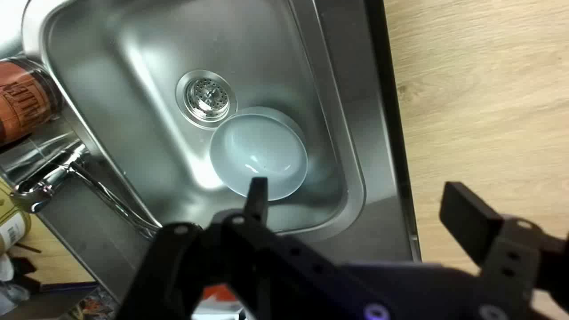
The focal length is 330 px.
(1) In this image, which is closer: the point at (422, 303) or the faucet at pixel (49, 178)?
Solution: the point at (422, 303)
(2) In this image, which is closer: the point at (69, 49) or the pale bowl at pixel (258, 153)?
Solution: the point at (69, 49)
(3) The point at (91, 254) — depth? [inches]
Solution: about 23.4 in
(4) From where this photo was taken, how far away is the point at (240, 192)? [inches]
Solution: about 24.4 in
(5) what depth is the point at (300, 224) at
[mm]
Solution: about 522 mm
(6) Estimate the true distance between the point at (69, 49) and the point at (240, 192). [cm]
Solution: about 34.6 cm
